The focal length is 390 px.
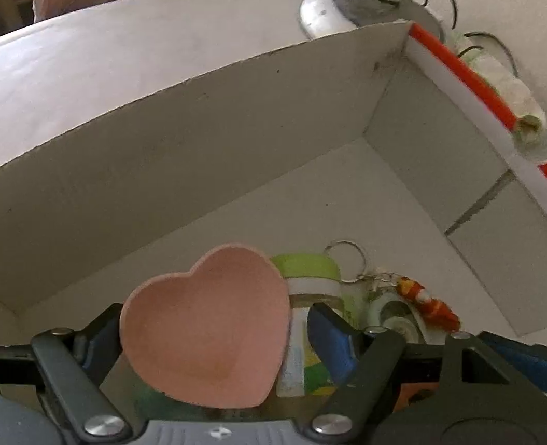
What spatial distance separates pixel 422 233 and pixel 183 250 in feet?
0.53

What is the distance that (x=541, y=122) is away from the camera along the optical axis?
334 mm

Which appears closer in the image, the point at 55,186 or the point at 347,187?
the point at 55,186

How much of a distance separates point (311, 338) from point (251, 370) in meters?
0.03

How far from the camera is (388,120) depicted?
259 mm

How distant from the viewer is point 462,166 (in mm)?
222

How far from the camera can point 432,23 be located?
0.36 m

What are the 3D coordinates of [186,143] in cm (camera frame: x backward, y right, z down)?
(-17.1, -3.9, -3.6)

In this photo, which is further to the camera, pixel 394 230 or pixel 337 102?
pixel 394 230

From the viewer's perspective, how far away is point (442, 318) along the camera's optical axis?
20.5 cm

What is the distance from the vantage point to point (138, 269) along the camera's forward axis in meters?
0.21

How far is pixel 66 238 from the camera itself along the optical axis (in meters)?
0.16

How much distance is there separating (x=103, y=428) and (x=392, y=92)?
9.81 inches

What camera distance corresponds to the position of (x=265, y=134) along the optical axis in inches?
8.14

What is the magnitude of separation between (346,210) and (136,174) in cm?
14.4

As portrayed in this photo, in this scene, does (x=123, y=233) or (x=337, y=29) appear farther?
(x=337, y=29)

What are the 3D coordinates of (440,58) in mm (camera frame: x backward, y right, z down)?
(-198, 100, -93)
